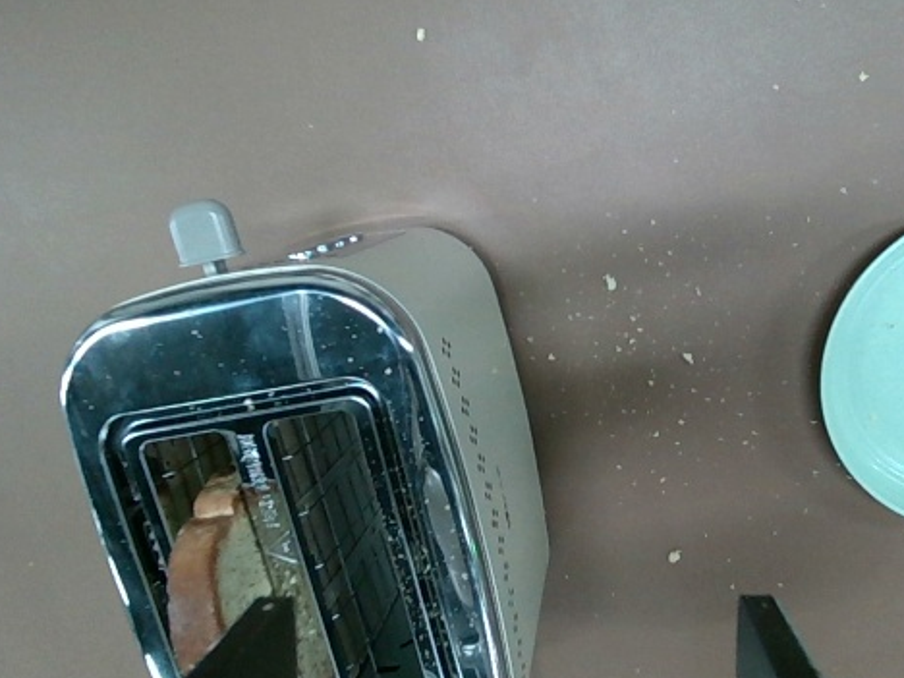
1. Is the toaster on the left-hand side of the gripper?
Yes.
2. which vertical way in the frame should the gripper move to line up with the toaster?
Up.
